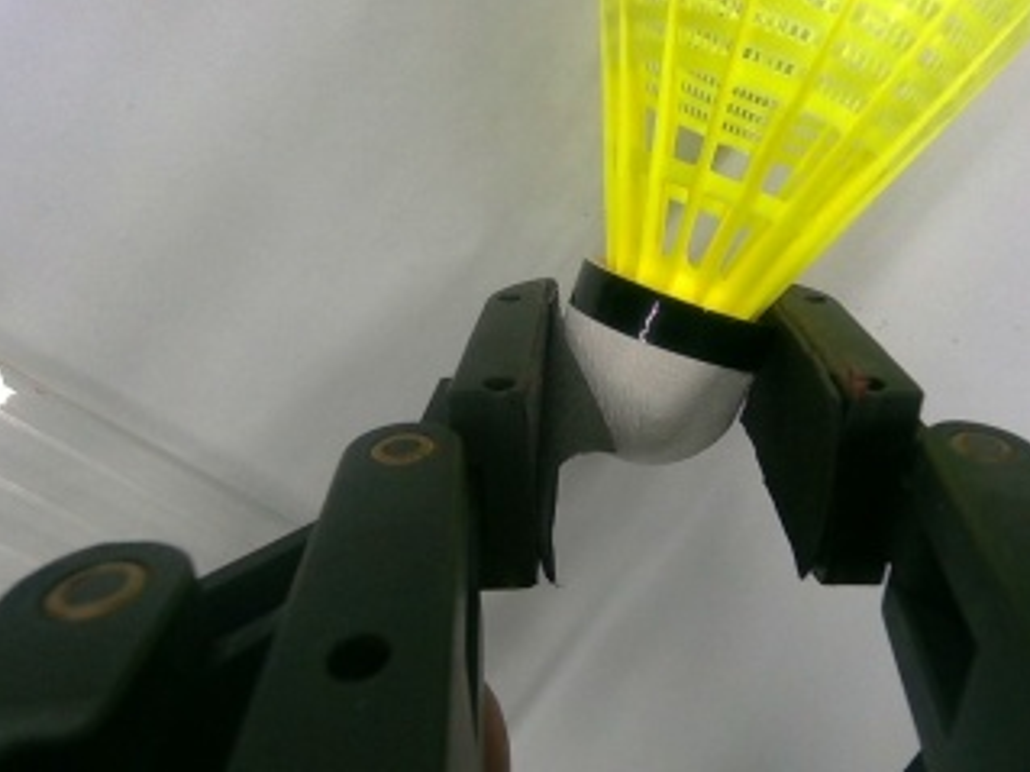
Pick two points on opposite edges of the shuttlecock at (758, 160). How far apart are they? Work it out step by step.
Real size ≈ 3.8 cm
Edges: (605, 40), (843, 228)
Size in the image = √((843 - 605)² + (228 - 40)²) = 303 px
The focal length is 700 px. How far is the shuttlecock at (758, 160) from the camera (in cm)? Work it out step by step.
Depth = focal length · real size / size in the image = 700 · 3.8 / 303 = 8.8 cm
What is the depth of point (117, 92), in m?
0.112
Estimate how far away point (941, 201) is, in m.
0.137
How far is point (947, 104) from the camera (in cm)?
8.1
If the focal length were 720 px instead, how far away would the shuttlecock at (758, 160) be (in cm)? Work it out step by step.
Depth = focal length · real size / size in the image = 720 · 3.8 / 303 = 9.0 cm
